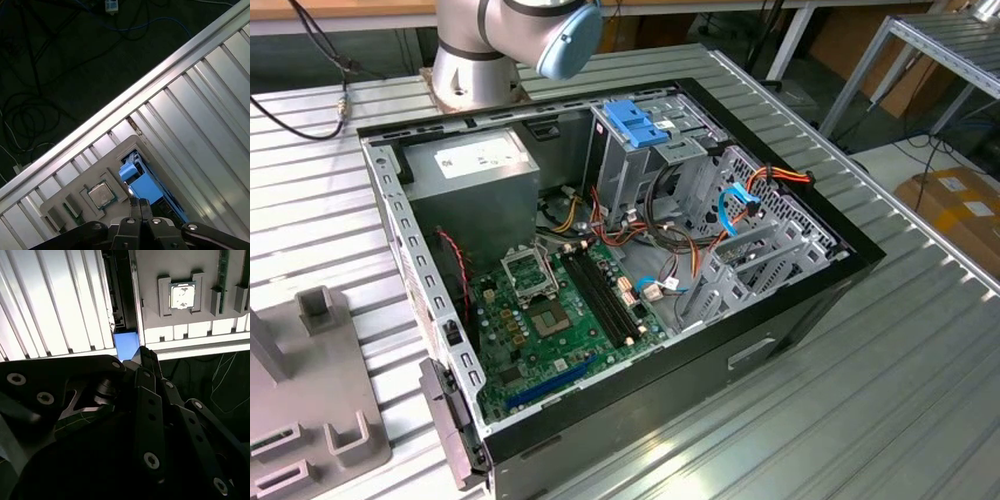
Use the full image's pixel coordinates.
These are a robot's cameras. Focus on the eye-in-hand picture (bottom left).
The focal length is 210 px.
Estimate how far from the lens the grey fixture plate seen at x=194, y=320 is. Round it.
32 centimetres
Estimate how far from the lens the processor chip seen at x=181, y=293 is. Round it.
29 centimetres
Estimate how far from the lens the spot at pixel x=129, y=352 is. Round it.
18 centimetres
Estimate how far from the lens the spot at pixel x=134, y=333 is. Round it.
17 centimetres
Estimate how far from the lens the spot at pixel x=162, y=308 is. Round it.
30 centimetres
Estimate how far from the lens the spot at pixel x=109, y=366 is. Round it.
11 centimetres
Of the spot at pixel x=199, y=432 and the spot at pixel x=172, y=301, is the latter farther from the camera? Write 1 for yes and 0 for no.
1
